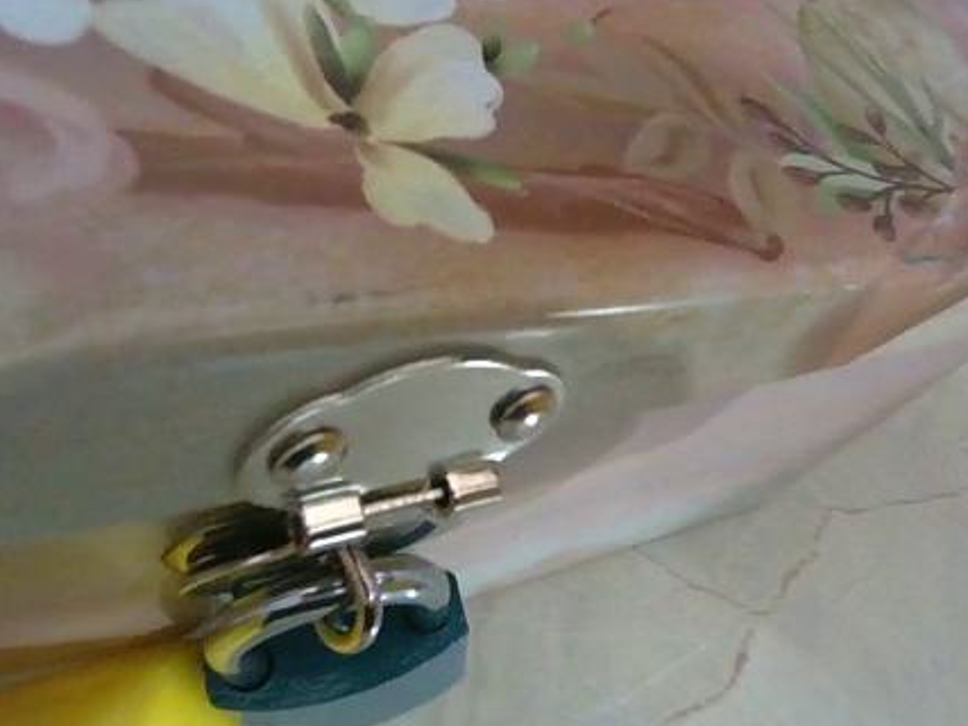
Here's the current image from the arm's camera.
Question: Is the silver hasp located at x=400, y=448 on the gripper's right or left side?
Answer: I'd say left.

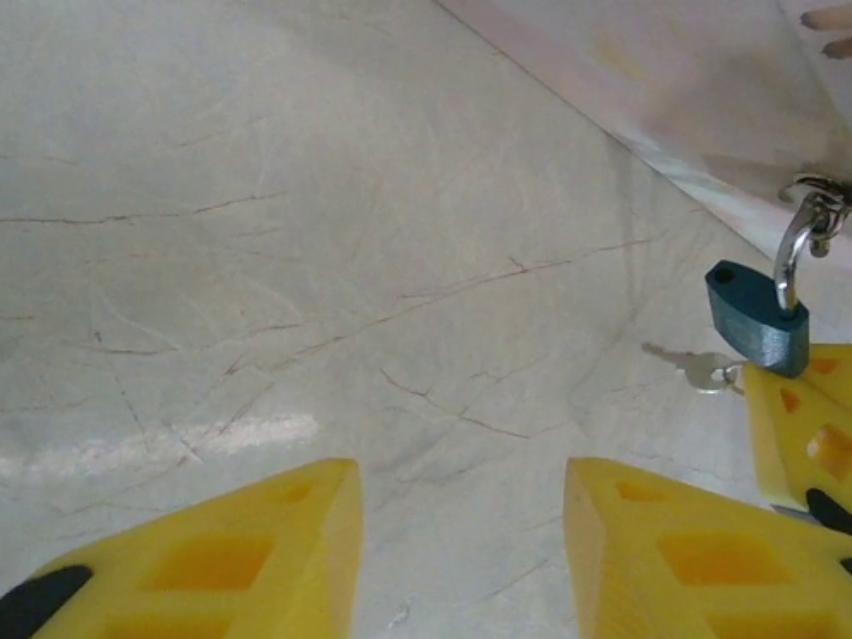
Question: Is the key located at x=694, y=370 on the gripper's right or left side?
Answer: I'd say right.

